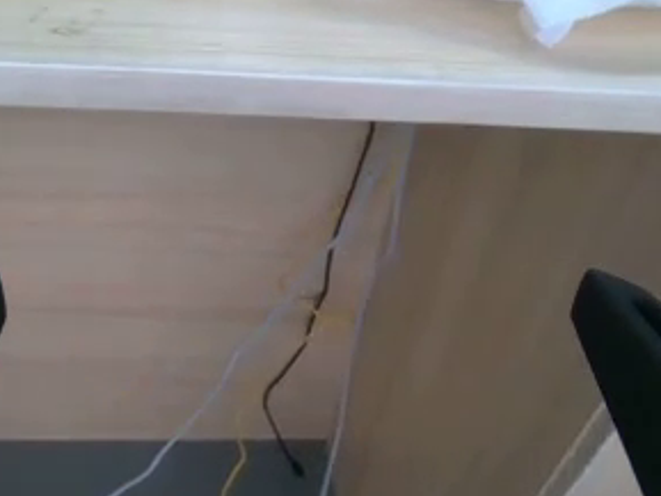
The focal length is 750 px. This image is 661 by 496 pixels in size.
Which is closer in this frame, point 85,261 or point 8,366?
point 85,261

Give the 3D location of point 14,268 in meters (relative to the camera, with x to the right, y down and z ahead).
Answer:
(-0.420, 0.027, 0.985)

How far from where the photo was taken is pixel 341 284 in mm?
1087

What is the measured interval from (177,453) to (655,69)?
106.0cm

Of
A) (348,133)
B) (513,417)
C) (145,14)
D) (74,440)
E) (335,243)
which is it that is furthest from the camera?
(74,440)

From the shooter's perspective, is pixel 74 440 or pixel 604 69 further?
pixel 74 440

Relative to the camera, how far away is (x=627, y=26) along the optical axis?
0.40 metres

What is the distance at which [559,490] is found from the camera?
591 mm

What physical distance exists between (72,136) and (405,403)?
50.0cm

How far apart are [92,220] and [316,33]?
2.193 feet

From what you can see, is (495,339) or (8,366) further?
(8,366)

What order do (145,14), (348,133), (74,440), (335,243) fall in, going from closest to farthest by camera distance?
(145,14) < (348,133) < (335,243) < (74,440)

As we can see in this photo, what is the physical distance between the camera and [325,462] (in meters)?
1.29

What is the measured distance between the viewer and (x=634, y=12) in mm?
413

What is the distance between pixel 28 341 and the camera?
1.08 m

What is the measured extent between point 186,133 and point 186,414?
0.53 m

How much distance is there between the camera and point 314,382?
1.22 meters

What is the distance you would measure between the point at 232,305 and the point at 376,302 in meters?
0.20

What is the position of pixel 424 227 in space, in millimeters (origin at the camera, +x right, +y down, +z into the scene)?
(101, -21, 880)

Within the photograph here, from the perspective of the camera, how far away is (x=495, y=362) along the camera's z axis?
696mm

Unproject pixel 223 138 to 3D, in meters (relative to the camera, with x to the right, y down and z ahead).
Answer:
(-0.127, -0.127, 0.907)

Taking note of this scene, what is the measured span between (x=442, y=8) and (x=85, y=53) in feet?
0.58

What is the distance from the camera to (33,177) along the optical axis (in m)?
0.90
